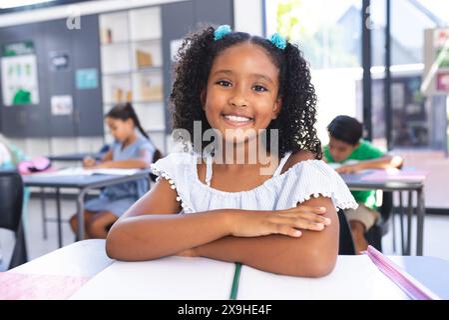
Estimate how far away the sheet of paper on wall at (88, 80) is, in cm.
532.0
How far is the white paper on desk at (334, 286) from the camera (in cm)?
66.3
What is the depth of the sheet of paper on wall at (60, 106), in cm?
544.5
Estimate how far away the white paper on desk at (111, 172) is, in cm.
274.8
